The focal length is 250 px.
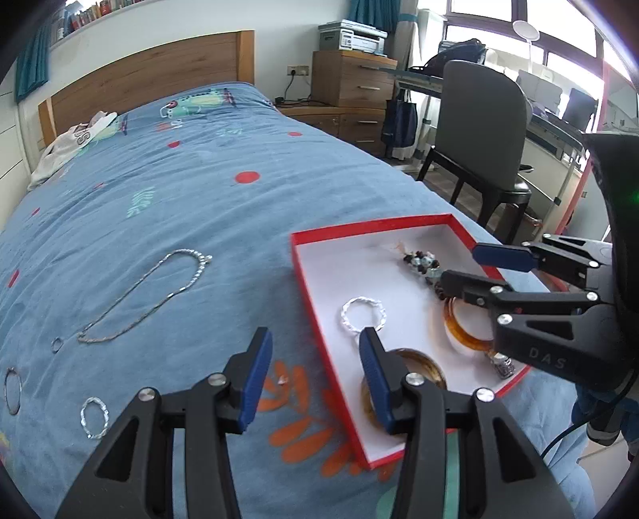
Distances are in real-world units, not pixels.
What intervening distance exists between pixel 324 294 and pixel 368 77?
170.7 cm

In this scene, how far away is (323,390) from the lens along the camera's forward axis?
170mm

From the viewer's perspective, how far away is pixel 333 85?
4.273 ft

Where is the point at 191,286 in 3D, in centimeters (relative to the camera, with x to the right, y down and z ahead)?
(-12.7, 1.7, 22.7)

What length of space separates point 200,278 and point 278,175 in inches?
9.53

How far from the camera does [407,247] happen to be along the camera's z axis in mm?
274

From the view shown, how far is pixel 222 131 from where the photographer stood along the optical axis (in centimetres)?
62.2

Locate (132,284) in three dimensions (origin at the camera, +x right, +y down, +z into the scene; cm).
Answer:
(-20.7, 1.7, 21.9)

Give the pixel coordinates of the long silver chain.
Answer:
[144,296]

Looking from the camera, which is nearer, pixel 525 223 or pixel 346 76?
pixel 525 223

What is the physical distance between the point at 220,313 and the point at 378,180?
338 mm

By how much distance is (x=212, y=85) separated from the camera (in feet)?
3.289

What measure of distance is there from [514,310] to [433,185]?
1732 millimetres

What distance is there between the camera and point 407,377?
0.249 ft

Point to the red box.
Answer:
(320, 315)

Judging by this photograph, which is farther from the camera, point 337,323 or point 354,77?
point 354,77

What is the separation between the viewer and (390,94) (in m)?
1.412

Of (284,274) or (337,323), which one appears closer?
(337,323)

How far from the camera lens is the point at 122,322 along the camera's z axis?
0.186 meters
